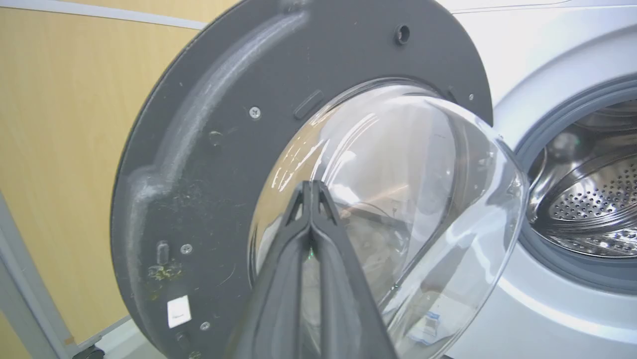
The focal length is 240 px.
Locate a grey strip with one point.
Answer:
[24,284]

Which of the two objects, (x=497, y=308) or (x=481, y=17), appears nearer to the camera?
(x=481, y=17)

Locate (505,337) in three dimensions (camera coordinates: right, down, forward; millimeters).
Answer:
(380, 328, 458)

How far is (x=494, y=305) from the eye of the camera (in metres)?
0.452

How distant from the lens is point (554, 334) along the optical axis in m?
0.404

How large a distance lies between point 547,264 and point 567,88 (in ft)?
0.960

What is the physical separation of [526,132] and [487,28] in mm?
170

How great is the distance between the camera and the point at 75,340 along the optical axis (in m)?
0.512

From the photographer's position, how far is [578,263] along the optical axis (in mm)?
378

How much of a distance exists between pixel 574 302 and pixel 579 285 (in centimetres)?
3.6

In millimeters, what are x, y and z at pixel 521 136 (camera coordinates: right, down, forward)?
(326, -58, 371)

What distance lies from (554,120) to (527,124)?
0.109ft

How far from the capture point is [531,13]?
0.312m

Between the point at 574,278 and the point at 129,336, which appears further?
the point at 129,336

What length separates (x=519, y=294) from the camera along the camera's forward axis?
42.5cm

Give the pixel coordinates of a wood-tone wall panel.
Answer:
(59, 149)

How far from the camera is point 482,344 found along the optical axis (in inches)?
19.30

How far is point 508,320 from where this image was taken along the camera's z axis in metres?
0.446

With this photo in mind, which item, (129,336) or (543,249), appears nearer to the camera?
(543,249)
